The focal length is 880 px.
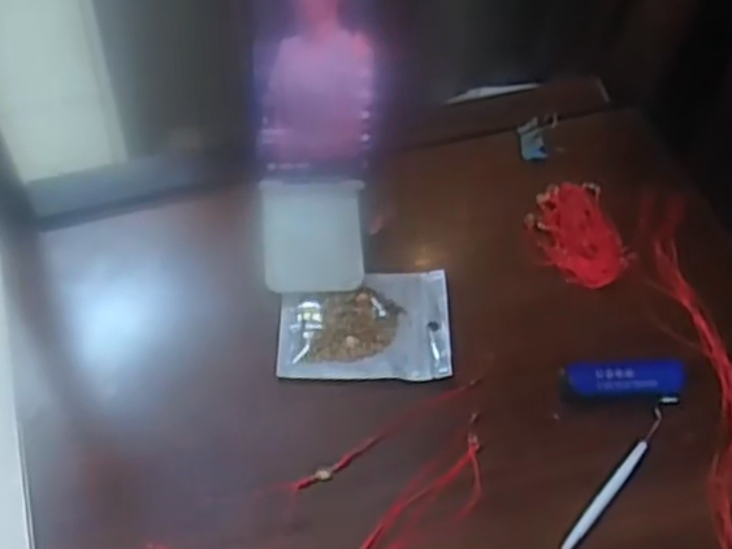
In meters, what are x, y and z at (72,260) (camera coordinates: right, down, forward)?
(-0.198, -0.009, 0.591)

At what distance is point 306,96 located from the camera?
54.6 centimetres

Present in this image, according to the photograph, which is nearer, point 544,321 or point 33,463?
point 33,463

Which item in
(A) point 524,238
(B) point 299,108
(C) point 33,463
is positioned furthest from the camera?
(A) point 524,238

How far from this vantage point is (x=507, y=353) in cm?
55.5

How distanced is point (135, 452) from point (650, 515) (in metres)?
0.291

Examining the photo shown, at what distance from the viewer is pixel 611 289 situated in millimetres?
588

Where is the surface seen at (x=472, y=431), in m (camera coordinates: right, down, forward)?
(0.062, 0.092, 0.516)

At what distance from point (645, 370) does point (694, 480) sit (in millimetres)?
70

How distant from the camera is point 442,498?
1.601ft

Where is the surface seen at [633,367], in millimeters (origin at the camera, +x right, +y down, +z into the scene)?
(161, 56, 534)

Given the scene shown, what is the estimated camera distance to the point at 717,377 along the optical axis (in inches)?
21.21

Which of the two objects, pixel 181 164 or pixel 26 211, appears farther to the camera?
pixel 181 164

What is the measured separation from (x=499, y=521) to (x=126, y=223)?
32.4cm

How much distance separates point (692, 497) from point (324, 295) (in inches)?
9.78

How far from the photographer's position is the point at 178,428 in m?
0.515

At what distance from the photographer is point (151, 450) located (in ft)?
1.652

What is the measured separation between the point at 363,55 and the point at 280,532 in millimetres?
285

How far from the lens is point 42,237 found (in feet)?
1.946

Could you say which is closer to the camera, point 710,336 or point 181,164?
point 710,336

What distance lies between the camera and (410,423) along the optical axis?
1.707 ft

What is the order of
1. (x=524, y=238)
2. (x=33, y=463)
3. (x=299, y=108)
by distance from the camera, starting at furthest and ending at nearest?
(x=524, y=238), (x=299, y=108), (x=33, y=463)

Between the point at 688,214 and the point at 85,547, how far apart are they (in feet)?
1.472
